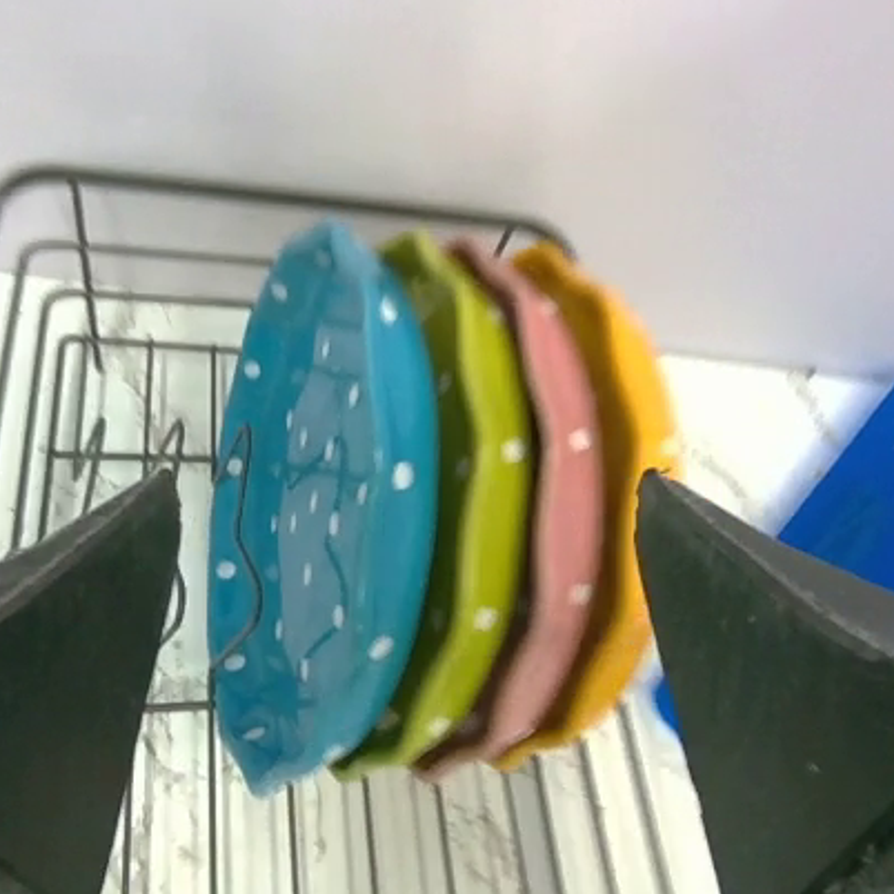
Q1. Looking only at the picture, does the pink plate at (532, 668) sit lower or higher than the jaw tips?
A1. lower

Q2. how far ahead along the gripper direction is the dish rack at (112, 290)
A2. 251 millimeters

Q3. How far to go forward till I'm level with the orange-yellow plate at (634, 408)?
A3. 83 millimeters

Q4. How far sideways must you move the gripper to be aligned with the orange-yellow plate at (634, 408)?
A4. 69 millimeters to the right

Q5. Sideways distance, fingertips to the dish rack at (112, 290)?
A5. 156 millimeters to the left

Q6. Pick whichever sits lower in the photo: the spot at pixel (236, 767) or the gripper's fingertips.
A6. the spot at pixel (236, 767)

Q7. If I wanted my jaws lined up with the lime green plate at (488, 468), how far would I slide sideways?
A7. 23 millimeters to the right

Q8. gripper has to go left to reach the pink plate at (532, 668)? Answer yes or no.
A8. no

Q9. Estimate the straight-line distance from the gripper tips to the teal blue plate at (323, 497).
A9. 139 millimeters

